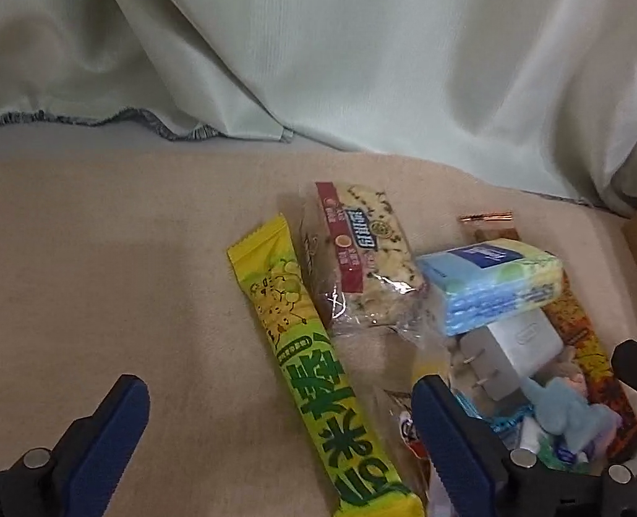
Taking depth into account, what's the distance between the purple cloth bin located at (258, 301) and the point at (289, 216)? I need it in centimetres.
Not in the image

How far away from the viewer does the point at (449, 206) sit? I need it in centimetres.
25.4

Locate the long yellow-green snack bar and estimate the distance from the camera (centimetres).
(322, 386), 14.1 centimetres

Which sits closer to the camera, the point at (483, 218) or the point at (312, 462), in this frame?
point at (312, 462)

Find the seeded cracker pack. Give the pixel, then the depth in centimetres.
(359, 256), 16.1 centimetres

